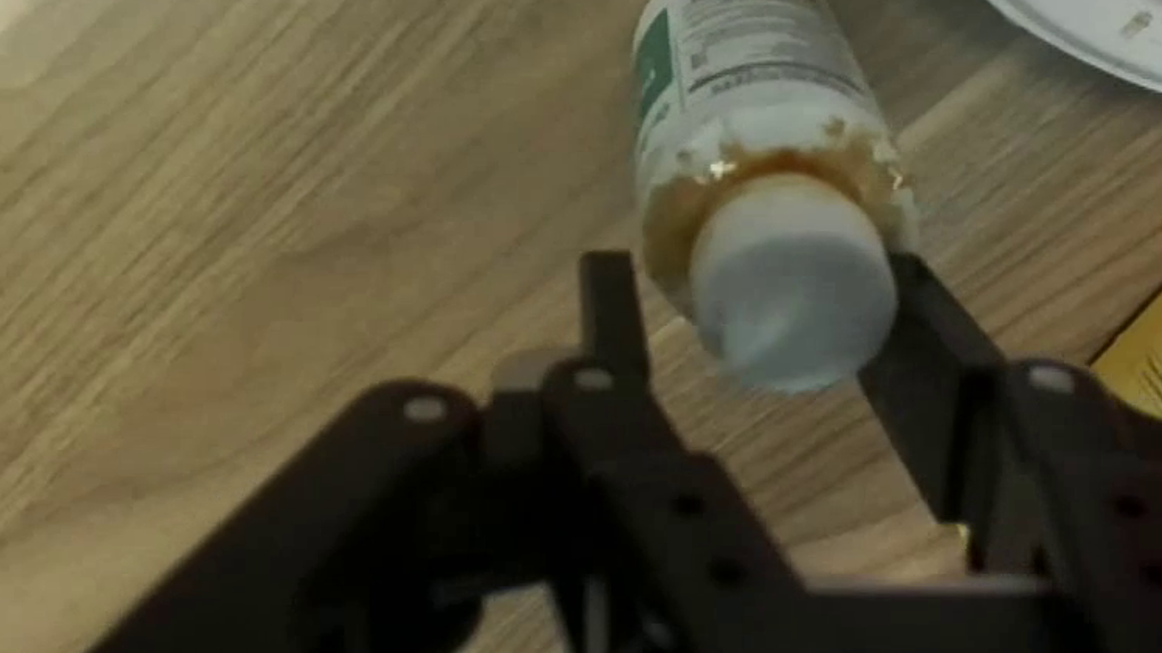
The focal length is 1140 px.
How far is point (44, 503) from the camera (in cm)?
29.7
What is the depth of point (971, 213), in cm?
25.4
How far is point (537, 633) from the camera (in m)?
0.319
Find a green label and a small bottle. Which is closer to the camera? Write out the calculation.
Green label: pixel (657, 45), depth ≈ 20.7 cm
Small bottle: pixel (773, 193), depth ≈ 15.5 cm
Depths: 15.5 < 20.7
Answer: small bottle
